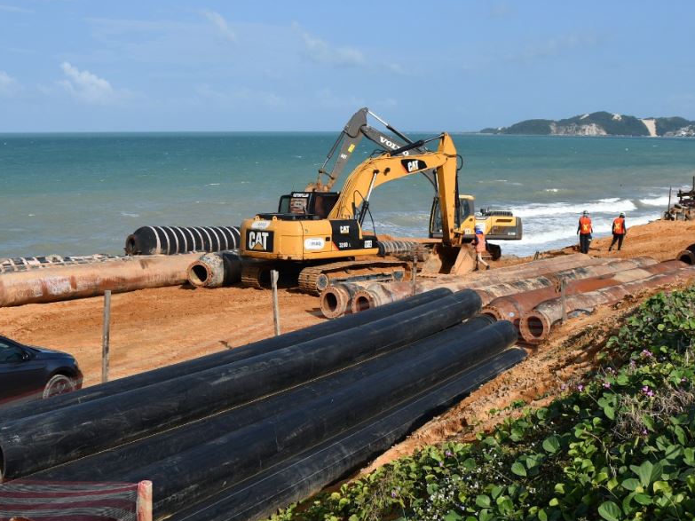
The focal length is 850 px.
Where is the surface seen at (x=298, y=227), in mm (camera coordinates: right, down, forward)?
(-1211, -823, 21824)

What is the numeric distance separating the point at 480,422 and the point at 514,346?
5369 mm

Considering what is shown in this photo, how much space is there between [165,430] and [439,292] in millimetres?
6924

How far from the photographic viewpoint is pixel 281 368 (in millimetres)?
9533

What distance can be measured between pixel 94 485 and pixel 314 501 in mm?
2154

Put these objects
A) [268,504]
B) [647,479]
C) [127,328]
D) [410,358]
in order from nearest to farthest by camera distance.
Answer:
[647,479], [268,504], [410,358], [127,328]

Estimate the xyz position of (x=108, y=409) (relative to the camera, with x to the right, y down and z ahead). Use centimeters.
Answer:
(-206, 130, 764)

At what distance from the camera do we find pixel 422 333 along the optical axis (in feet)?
40.4

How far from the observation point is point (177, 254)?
1052 inches

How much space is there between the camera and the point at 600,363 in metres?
8.78

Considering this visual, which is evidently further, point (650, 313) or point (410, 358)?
point (410, 358)

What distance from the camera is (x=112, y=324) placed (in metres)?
20.2

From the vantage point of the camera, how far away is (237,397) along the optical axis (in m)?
8.91

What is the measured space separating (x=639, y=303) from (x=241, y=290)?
1341 centimetres

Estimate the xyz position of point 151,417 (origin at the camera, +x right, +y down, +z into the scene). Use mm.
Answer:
(-1767, 1428, 7929)

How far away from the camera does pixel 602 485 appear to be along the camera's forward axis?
15.6 ft

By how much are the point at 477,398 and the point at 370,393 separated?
53.9 inches

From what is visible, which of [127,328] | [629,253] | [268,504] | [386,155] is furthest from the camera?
[629,253]

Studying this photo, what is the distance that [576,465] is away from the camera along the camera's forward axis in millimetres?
5208

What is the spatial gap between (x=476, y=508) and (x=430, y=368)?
5592 millimetres

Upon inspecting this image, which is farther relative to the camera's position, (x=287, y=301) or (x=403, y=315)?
(x=287, y=301)

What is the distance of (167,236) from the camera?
27446 mm
